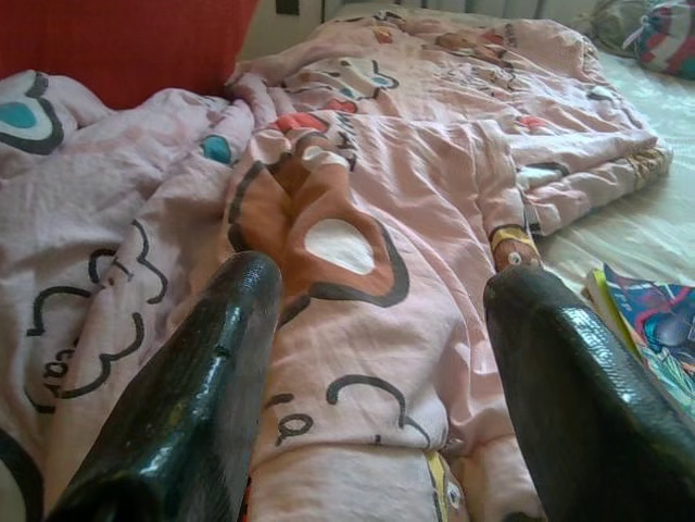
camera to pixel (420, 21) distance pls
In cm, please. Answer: approx. 105.4 centimeters
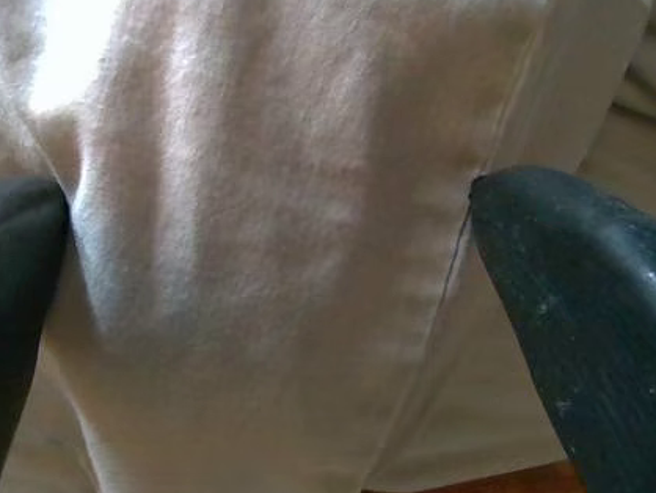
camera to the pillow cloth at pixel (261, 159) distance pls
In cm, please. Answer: approx. 9.0 centimeters
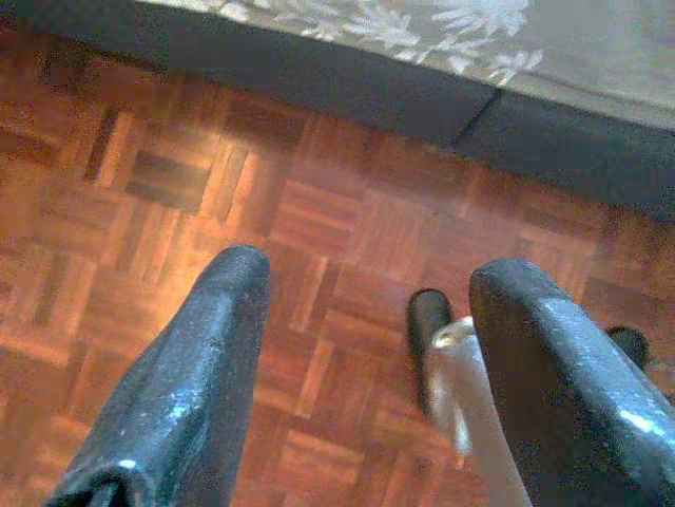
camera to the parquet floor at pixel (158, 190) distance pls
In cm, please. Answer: approx. 69.5 centimeters
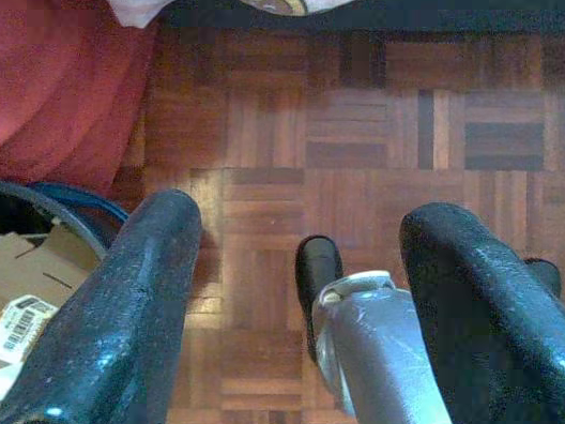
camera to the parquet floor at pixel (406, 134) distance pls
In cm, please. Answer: approx. 66.5 centimeters
